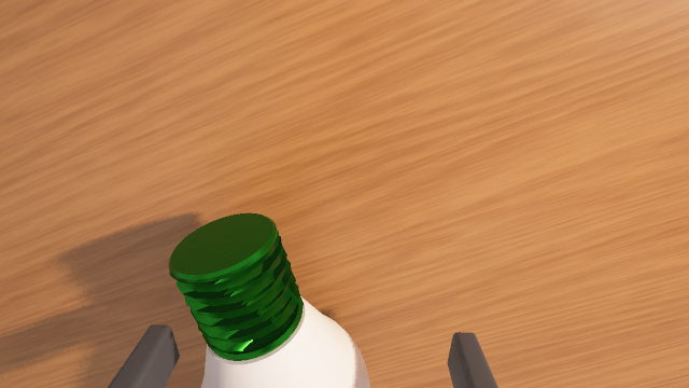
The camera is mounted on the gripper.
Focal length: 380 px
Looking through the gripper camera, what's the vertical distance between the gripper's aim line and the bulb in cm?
2.2cm up.

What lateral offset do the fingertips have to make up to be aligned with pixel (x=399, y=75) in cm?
2.2cm right.

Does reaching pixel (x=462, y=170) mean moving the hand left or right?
Right.

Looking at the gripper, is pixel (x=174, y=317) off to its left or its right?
Left.

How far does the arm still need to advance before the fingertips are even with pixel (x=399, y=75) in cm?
Approximately 2.8cm.

